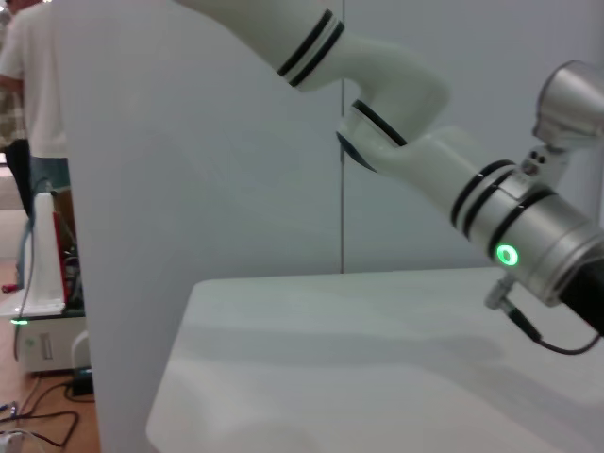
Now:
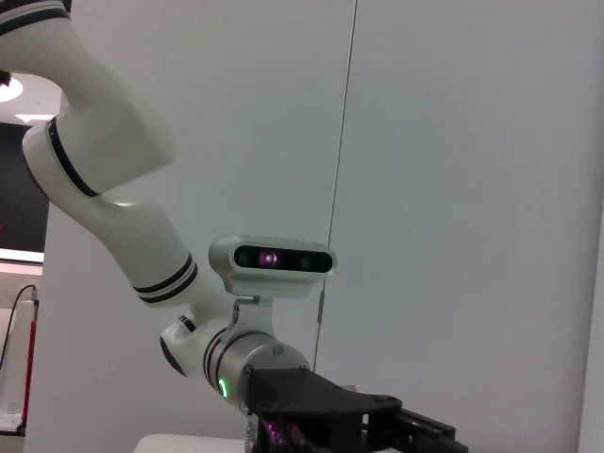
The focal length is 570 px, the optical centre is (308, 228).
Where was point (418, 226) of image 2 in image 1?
[430, 50]
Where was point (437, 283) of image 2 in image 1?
[453, 107]
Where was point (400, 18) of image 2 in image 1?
out of view
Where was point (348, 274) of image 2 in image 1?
hidden
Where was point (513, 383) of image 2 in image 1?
hidden
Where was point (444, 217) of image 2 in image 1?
[456, 37]
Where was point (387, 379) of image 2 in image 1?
[411, 206]
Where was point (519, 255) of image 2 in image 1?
[533, 67]
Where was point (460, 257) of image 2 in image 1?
[474, 77]
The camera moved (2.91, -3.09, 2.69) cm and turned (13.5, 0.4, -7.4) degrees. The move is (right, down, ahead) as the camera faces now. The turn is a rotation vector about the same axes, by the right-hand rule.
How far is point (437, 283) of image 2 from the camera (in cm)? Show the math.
Same point in image 1: (453, 107)
Lens distortion: small
Corrected for the turn = (453, 107) rotated by (-13.5, -0.4, 7.4) degrees = (452, 262)
Shift in y = 262 - 283 = -21 px
Pixels from centre = 262 - 228 = 34 px
Depth = (focal length × move down - pixels from centre × move ahead) / shift = (570 × (-3.09) - 34 × 2.69) / (-21) = (-1761.3 - 91.46) / (-21) = -1852.76 / (-21) = 88.2 cm
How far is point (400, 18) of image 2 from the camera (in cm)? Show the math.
Same point in image 1: out of view, so can't triangulate
Depth ≈ 88.9 cm
